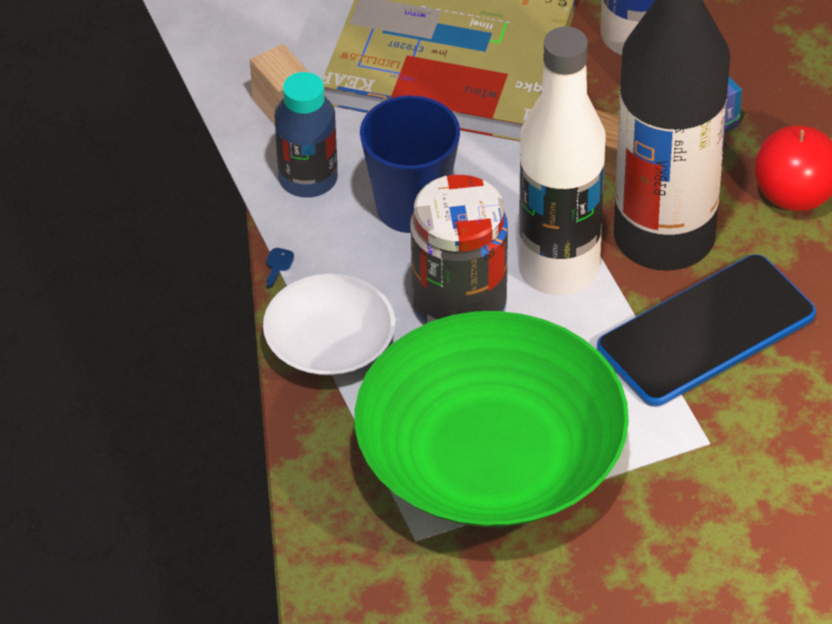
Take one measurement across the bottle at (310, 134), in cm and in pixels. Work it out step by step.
Real size ≈ 4.4 cm
Endpoints: (276, 136), (336, 133)
Apparent size = √((336 − 276)² + (136 − 133)²) = 60 px
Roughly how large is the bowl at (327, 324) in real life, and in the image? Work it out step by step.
Real size ≈ 9.4 cm
Endpoints: (263, 324), (394, 324)
Apparent size = 394 − 263 = 131 px
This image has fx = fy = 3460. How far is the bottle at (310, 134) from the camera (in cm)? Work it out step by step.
Distance from the camera = focal length × real size ÷ apparent size = 3460 × 4.4 ÷ 60 = 253.7 cm
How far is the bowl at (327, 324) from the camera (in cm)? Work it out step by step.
Distance from the camera = focal length × real size ÷ apparent size = 3460 × 9.4 ÷ 131 = 248.3 cm
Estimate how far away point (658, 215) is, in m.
2.50
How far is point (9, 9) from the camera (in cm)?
374.5
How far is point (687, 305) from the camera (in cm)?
251.2
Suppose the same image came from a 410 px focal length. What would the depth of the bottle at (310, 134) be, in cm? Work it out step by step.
Distance from the camera = focal length × real size ÷ apparent size = 410 × 4.4 ÷ 60 = 30.1 cm
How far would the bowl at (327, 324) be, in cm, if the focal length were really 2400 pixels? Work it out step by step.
Distance from the camera = focal length × real size ÷ apparent size = 2400 × 9.4 ÷ 131 = 172.2 cm
